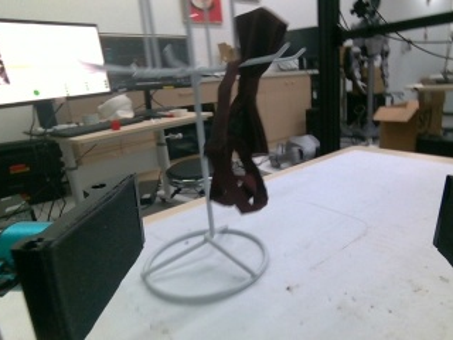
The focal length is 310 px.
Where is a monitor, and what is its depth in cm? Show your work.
Location: (33, 60)
Edges: (33, 21), (33, 99)
Size in the image = 99 - 21 = 78 px
True size ≈ 34.6 cm
Distance = focal length * true size / size in the image = 310 * 34.6 / 78 = 137.5 cm
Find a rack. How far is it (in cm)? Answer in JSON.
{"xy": [205, 240], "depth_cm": 34.1}
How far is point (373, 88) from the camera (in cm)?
344.9
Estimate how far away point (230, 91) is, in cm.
25.0
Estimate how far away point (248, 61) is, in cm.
24.9
